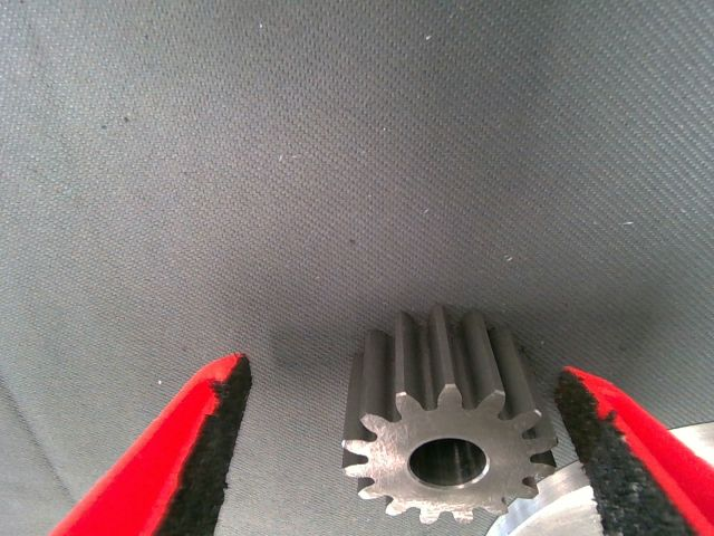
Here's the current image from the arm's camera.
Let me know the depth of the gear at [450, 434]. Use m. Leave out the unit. 0.077
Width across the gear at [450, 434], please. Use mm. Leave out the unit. 38
